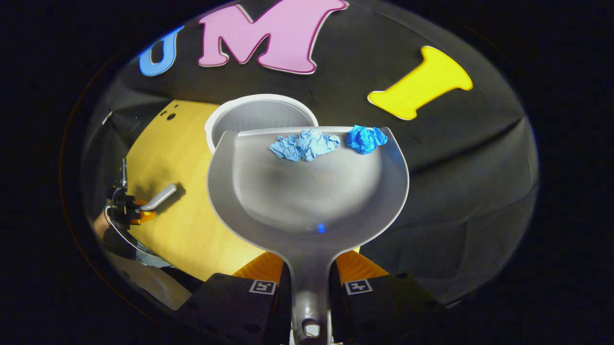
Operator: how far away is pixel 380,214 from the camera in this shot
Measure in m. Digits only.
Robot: 0.14
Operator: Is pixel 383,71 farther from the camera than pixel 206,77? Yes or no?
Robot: no
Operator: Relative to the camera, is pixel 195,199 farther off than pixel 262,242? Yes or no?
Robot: yes
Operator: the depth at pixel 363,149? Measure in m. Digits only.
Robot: 0.17
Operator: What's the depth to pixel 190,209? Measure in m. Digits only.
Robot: 0.37
